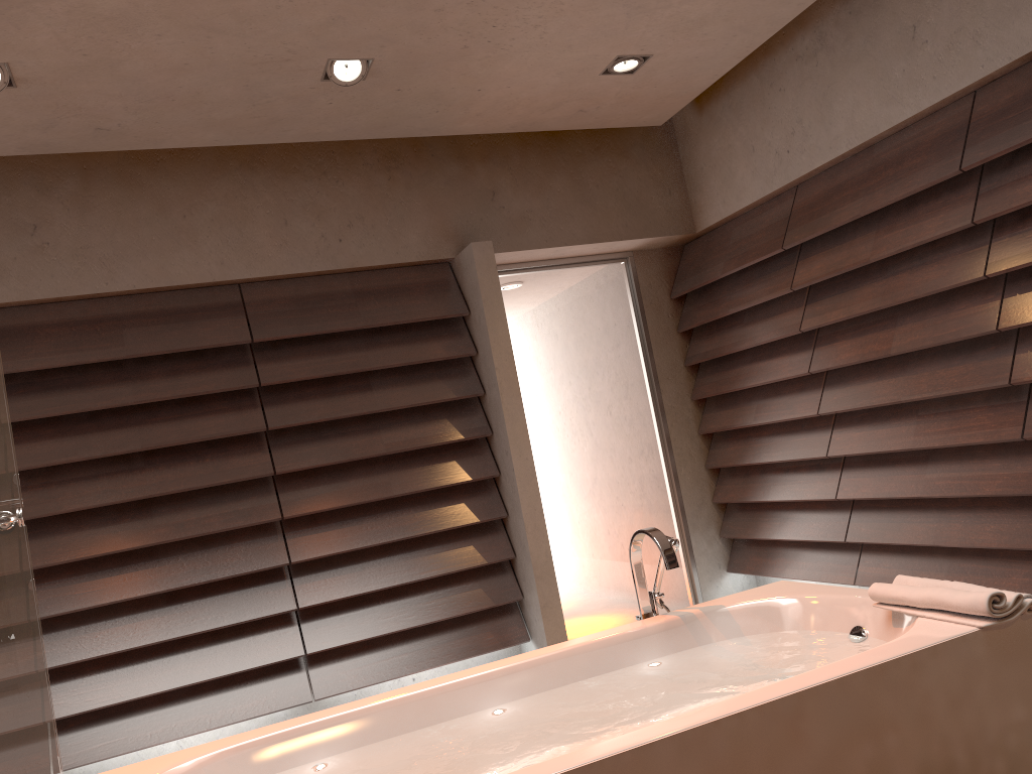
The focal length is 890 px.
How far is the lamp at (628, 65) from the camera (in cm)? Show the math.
Edges: (601, 73), (649, 56)
Real span ~ 20.8 cm
Span in pixels = sqrt((649 - 601)**2 + (73 - 56)**2) = 51 px
Depth = focal length * real span / span in pixels = 890 * 20.8 / 51 = 363.0 cm
